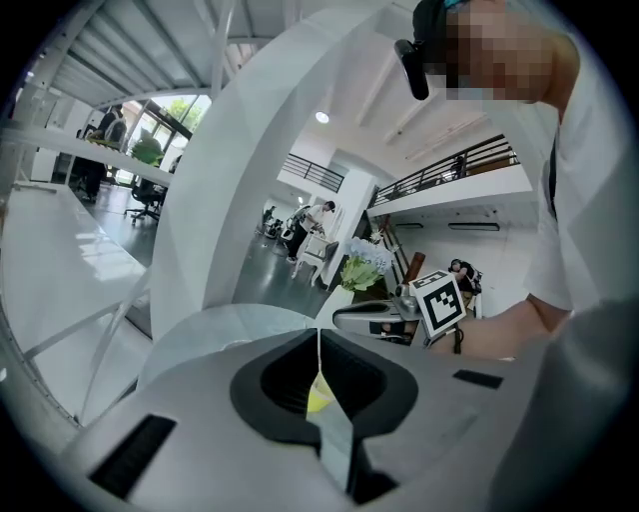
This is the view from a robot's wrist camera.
From where this photo was taken, how far away is pixel column 330, row 147 in cm? Round it. Answer in JSON.
=> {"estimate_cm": 485}
From where this photo was taken, how far away is pixel column 245, row 204 in cm? Round it. Answer in JSON.
=> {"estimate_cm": 39}
From where this photo was taken, how far away is pixel column 380, row 283 in cm? Round it. Answer in JSON.
=> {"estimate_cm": 313}
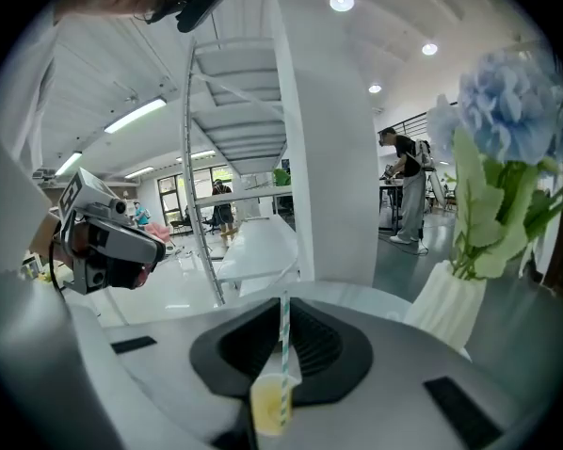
From where this photo was taken, how far away is pixel column 383, row 153 in cm? Round it. Answer in JSON.
=> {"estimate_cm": 451}
From where this photo was taken, how far away is pixel column 231, row 219 in cm? Round it. Answer in JSON.
=> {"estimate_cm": 358}
From where this photo was taken, how far away is pixel column 301, row 270 in cm? Round it. Answer in JSON.
=> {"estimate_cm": 59}
